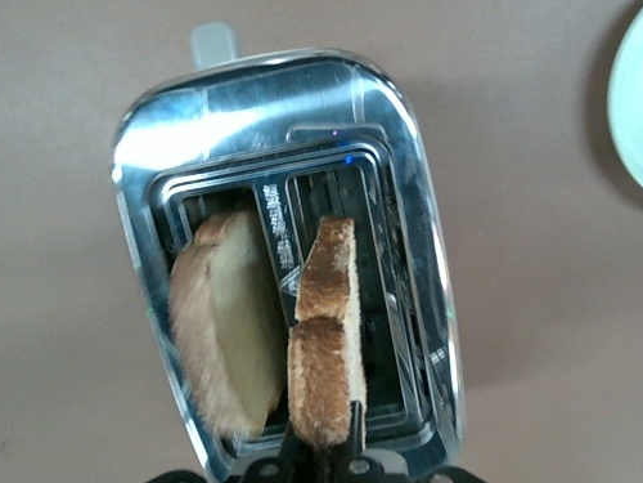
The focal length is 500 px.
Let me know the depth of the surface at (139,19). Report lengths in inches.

15.6

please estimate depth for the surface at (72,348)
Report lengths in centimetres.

46.8

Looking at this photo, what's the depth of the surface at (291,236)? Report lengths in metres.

0.243

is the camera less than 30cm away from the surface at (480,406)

No

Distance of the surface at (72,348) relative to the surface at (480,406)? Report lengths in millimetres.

380

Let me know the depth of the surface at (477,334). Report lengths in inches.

17.5

